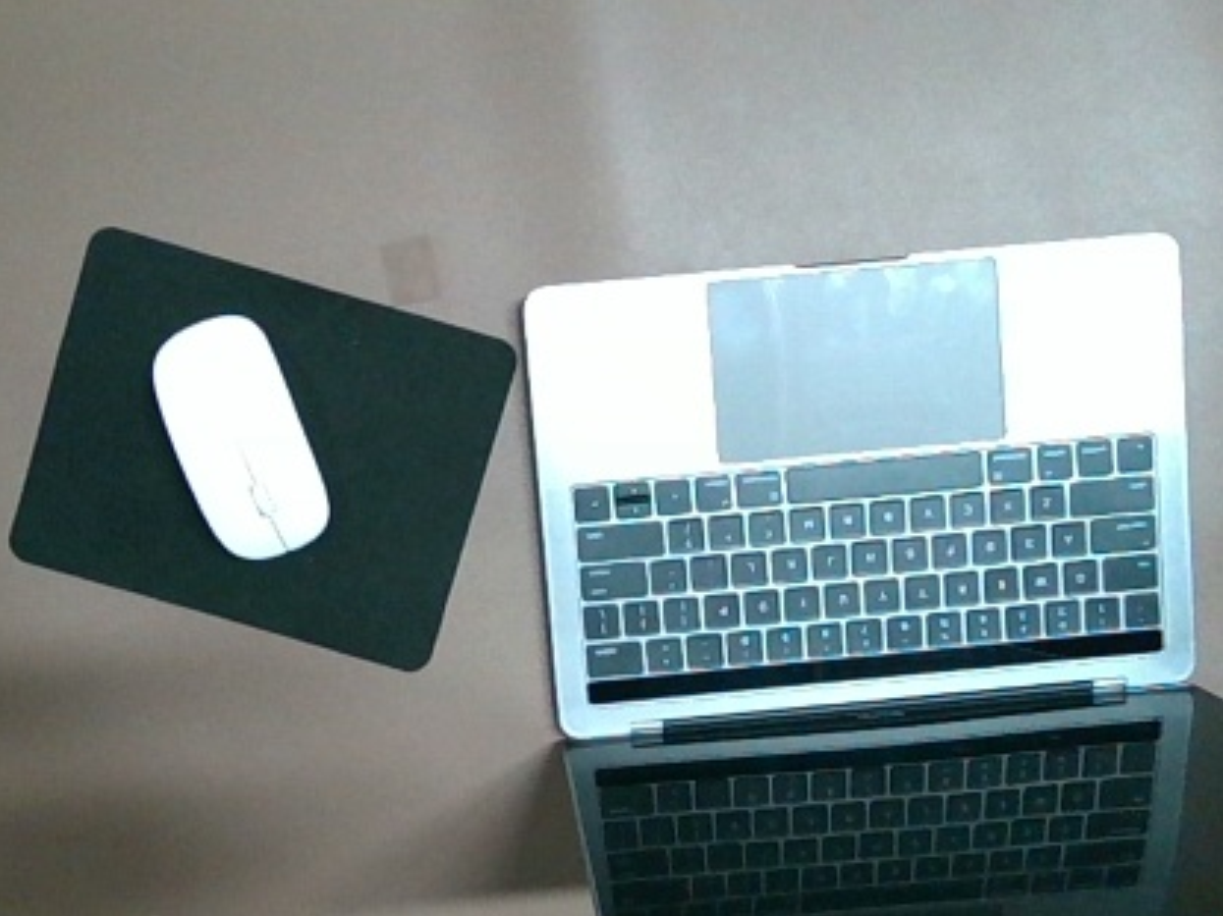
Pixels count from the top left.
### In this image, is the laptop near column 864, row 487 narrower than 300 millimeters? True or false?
True

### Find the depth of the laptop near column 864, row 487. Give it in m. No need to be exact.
Around 0.53 meters

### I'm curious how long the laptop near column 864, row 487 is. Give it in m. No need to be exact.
Around 0.30 meters

